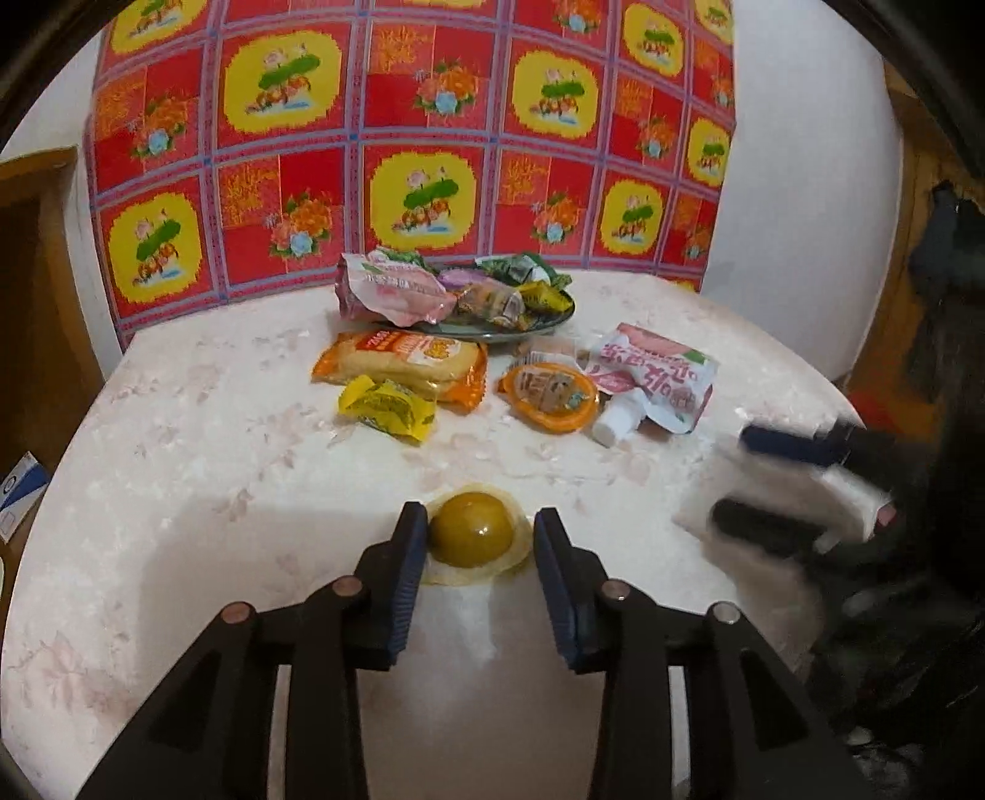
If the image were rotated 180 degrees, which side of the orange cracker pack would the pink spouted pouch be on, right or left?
left

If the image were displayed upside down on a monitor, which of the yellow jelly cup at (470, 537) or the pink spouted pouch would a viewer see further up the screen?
the yellow jelly cup

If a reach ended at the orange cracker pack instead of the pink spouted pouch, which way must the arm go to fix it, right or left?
right

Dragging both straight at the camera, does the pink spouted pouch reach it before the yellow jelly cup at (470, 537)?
no

